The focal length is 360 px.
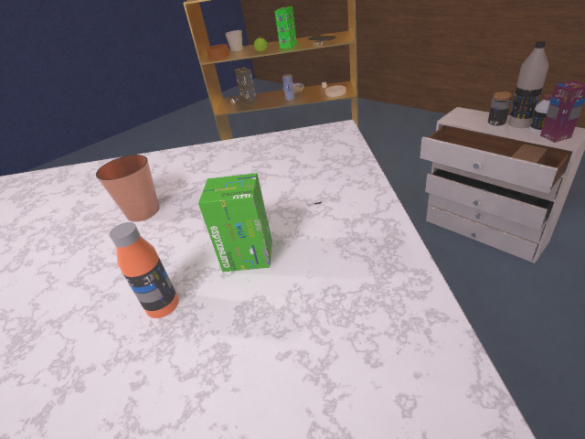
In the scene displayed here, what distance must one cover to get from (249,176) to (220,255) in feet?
0.39

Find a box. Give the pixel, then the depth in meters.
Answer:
(237, 221), 0.474 meters

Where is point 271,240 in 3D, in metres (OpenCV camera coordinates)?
(-0.033, 0.032, 0.560)

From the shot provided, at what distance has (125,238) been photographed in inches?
16.07

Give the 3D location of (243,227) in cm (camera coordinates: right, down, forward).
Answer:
(-6.4, 1.0, 48.0)

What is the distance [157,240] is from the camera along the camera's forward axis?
2.010 feet

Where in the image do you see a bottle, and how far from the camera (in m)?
(143, 271), 0.431 m

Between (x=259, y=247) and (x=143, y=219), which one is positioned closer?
(x=259, y=247)

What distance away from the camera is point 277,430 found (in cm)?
34.8

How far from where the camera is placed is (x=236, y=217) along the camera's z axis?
1.541ft

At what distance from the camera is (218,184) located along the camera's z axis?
1.597ft

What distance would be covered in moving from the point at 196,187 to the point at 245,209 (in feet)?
1.02

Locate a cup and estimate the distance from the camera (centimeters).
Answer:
(131, 187), 61.7 centimeters

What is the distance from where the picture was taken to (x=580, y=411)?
114.6 cm

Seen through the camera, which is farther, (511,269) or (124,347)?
(511,269)

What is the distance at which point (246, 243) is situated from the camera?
497mm

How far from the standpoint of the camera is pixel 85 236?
65.2 cm

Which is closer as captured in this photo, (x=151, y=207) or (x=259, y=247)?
(x=259, y=247)

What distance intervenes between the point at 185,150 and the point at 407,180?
1723 mm

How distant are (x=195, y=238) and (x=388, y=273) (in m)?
0.32
